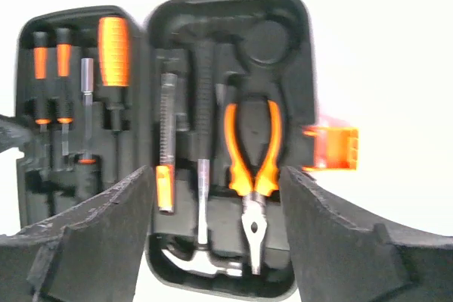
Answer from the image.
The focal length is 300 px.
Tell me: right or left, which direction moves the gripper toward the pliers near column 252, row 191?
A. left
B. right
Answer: B
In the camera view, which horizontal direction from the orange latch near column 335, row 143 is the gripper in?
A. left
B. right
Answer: A
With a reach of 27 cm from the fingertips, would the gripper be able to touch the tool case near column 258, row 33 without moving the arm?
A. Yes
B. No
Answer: A
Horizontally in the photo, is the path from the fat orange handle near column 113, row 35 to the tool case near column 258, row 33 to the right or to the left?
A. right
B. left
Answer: A
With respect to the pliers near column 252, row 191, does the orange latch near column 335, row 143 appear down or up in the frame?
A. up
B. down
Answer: A
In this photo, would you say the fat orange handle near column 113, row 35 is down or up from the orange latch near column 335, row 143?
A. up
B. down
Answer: A
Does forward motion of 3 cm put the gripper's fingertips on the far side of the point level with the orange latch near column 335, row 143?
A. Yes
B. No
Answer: B
